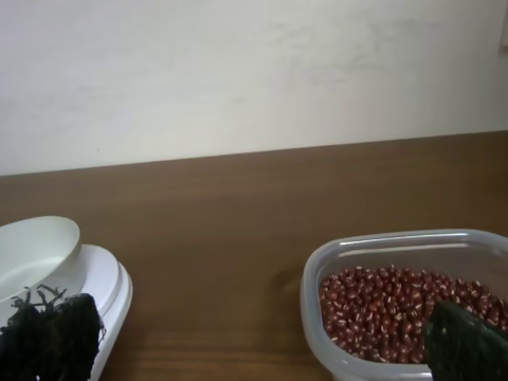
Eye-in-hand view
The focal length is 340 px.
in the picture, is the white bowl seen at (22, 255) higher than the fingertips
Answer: yes
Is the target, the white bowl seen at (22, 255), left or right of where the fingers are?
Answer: left
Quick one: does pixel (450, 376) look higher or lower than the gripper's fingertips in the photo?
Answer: lower
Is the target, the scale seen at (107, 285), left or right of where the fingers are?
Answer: left
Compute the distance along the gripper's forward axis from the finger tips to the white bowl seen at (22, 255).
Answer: 202 mm
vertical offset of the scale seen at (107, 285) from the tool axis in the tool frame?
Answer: down 137 mm
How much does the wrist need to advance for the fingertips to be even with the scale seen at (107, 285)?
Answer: 174 mm
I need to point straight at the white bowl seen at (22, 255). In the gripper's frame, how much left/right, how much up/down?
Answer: left 238 mm, then down 125 mm
